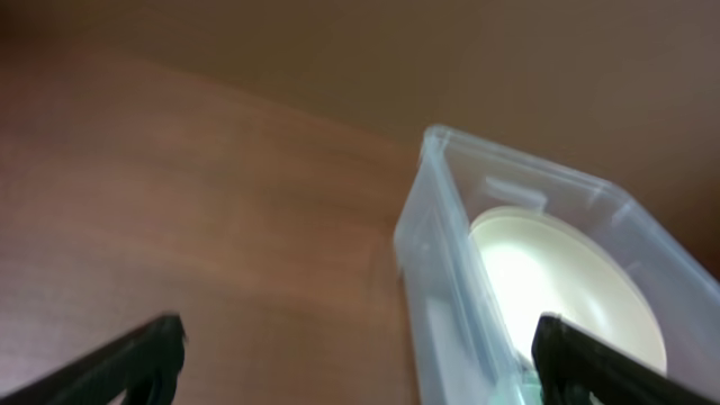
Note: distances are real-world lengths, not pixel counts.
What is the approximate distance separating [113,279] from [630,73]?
731mm

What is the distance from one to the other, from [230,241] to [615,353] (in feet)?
1.112

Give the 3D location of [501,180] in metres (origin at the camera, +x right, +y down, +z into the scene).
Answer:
(0.165, -0.027, 0.431)

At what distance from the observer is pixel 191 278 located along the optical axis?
314 mm

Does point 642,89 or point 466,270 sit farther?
point 642,89

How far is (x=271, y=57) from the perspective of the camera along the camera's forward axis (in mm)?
577

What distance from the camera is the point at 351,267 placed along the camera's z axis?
1.272ft

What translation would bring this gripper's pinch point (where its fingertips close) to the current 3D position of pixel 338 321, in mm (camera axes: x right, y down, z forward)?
(-20, 73, 235)

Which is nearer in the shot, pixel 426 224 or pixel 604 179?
pixel 426 224

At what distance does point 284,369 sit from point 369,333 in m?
0.085

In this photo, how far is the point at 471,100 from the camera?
0.606m

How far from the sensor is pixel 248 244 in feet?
1.193

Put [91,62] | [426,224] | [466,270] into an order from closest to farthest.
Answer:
1. [466,270]
2. [426,224]
3. [91,62]

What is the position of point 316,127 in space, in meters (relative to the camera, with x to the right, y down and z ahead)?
(-0.073, -0.124, 0.597)

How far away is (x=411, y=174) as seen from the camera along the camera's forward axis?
22.97 inches

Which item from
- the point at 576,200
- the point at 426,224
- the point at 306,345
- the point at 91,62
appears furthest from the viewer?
the point at 91,62

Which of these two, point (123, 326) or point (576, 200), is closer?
point (123, 326)

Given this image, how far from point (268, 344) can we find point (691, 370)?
1.258 ft

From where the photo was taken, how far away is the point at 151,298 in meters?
0.287

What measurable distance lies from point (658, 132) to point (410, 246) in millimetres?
542

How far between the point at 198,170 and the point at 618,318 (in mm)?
479

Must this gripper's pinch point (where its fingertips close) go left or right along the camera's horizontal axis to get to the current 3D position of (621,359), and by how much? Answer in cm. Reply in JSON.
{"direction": "right", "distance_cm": 5.0}

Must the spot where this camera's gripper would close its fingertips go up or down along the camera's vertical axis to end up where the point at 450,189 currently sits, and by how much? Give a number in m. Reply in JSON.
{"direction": "up", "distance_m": 0.046}

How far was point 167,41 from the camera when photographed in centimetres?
56.7

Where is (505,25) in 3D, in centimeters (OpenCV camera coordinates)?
(21.3, -26.2, 53.4)

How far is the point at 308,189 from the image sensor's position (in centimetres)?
46.5

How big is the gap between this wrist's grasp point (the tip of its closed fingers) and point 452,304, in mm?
213
